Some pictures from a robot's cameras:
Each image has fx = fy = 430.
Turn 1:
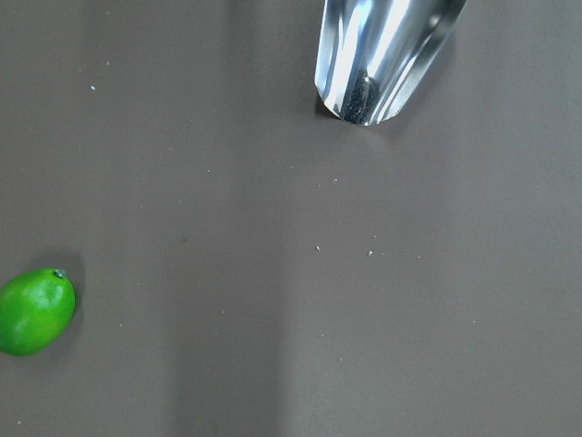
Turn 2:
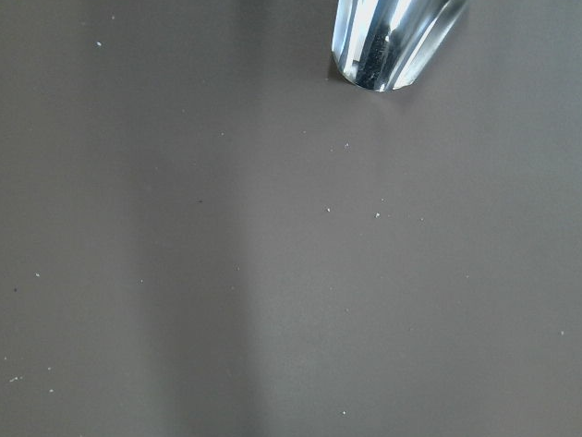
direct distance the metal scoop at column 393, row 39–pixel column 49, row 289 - 0.35 m.
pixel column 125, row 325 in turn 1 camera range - 0.35 m.
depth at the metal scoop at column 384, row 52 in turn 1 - 0.32 m.
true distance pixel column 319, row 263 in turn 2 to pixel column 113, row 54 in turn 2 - 0.24 m.
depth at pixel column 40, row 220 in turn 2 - 0.36 m.
